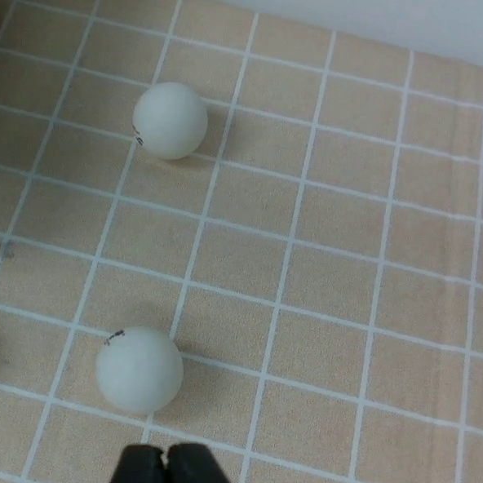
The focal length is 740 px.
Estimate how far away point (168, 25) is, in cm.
45.2
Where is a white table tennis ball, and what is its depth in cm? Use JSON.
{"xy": [170, 115], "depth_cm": 38.2}
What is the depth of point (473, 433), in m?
0.352
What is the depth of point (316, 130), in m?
0.423
